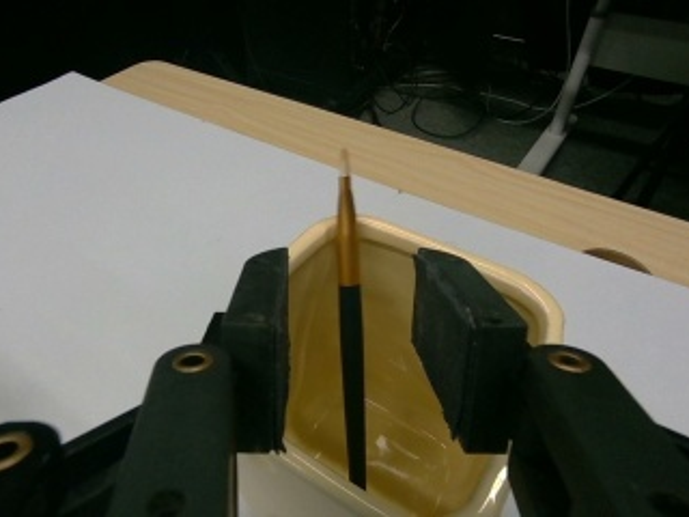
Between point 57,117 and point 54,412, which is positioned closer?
point 54,412

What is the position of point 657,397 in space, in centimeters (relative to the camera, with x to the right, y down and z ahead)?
(14.8, 6.6, 23.1)

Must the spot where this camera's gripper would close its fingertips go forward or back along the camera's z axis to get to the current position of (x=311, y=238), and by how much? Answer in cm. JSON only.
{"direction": "forward", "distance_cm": 3.4}

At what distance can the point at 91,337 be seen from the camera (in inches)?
9.91

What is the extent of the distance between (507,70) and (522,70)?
0.066m

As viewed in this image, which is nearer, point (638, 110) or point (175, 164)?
point (175, 164)

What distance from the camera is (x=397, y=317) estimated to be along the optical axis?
0.178m

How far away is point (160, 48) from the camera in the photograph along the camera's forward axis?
54.14 inches

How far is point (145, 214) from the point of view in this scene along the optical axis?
12.81 inches

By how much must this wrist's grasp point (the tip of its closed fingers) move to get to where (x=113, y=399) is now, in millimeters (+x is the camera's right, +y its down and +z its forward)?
(-117, 64, 113)

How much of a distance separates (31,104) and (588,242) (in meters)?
0.512

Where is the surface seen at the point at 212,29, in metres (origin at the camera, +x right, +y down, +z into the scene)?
(-0.428, -0.740, 1.476)

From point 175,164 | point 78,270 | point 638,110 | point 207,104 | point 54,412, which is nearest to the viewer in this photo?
point 54,412

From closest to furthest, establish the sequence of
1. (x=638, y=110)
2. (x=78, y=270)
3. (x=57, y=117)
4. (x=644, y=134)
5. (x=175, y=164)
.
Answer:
(x=78, y=270) < (x=175, y=164) < (x=57, y=117) < (x=644, y=134) < (x=638, y=110)

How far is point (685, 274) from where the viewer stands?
1.037ft

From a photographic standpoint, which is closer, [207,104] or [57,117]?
[57,117]

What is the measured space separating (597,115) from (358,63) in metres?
0.855

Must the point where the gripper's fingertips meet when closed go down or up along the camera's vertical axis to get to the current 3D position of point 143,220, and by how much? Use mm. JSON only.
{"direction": "up", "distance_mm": 33}

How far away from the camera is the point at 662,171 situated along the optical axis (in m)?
0.915

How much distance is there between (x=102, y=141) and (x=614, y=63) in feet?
4.687

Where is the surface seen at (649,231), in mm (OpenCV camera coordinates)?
(216, -19, 346)

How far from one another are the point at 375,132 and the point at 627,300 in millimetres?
256

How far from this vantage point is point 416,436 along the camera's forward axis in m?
0.208

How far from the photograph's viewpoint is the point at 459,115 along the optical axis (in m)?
1.698

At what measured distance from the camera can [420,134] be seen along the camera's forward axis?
5.276ft

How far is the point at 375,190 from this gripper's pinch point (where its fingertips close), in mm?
239

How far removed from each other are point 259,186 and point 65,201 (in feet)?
0.477
